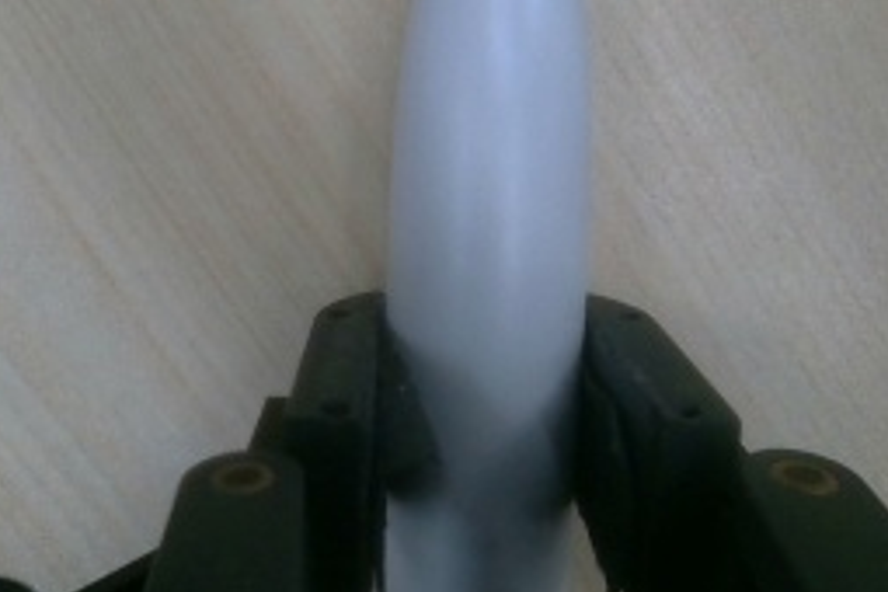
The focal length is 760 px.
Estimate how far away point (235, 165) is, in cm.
11.0
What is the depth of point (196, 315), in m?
0.115
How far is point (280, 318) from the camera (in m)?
0.115
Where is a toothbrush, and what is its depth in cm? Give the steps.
Position in the image: (485, 262)
Endpoints: (388, 302), (583, 304)
Span in the image = √((583 - 388)² + (304 - 302)²) = 195 px
Physical span ≈ 2.3 cm
Distance = focal length × physical span / span in the image = 760 × 2.3 / 195 = 9.0 cm
